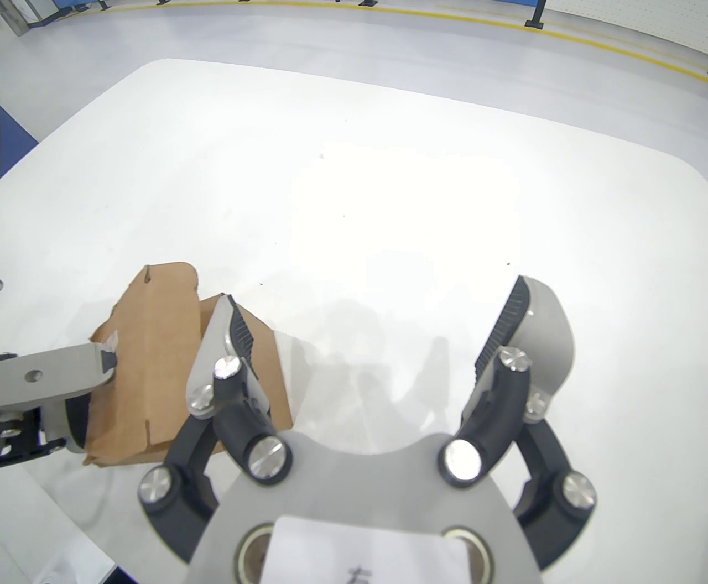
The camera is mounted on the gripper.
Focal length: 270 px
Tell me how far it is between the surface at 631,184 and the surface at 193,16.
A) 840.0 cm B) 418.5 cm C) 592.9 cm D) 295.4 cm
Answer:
B) 418.5 cm
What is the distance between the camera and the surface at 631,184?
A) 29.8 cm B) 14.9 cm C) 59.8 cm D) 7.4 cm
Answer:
A) 29.8 cm
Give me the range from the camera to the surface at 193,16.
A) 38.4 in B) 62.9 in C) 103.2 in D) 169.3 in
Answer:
C) 103.2 in
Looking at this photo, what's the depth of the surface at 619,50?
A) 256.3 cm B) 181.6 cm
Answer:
B) 181.6 cm
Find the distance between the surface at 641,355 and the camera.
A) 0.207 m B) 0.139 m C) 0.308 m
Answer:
A) 0.207 m
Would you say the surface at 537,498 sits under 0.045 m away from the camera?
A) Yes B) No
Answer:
B) No
